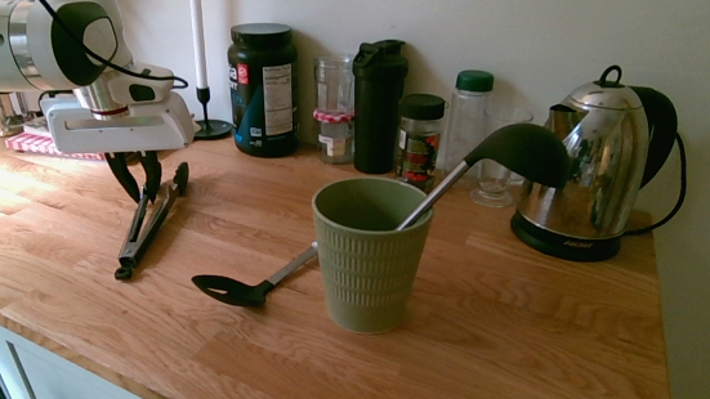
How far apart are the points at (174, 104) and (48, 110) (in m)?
0.18
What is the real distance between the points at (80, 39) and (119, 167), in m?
0.25
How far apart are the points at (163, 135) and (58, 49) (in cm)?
19.9
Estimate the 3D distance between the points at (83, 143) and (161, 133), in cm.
11.9
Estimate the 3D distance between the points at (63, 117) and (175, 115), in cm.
16.0
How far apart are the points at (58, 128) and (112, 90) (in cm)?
12.3
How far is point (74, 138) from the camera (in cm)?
71.6
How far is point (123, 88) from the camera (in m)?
0.65
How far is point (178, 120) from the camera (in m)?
0.69
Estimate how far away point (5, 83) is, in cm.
55.2
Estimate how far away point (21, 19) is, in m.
0.52
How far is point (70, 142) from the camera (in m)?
0.72
